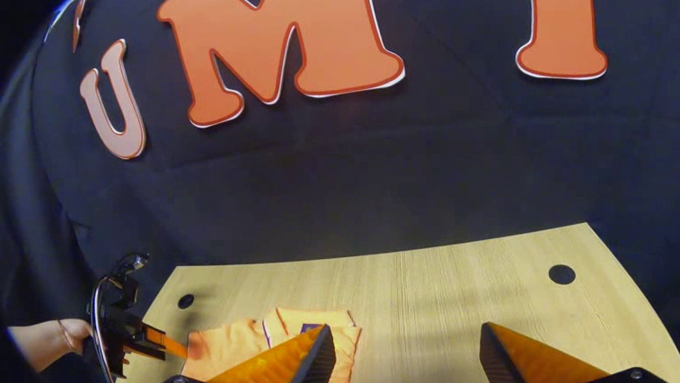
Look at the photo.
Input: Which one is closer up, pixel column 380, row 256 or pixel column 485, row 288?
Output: pixel column 485, row 288
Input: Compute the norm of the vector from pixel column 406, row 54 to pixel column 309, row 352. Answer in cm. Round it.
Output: 37 centimetres
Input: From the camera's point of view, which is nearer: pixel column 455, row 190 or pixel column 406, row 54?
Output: pixel column 406, row 54
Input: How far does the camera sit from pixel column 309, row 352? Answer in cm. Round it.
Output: 11 centimetres
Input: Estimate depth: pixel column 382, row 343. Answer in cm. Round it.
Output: 38 centimetres
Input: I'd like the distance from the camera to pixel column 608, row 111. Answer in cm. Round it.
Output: 29 centimetres
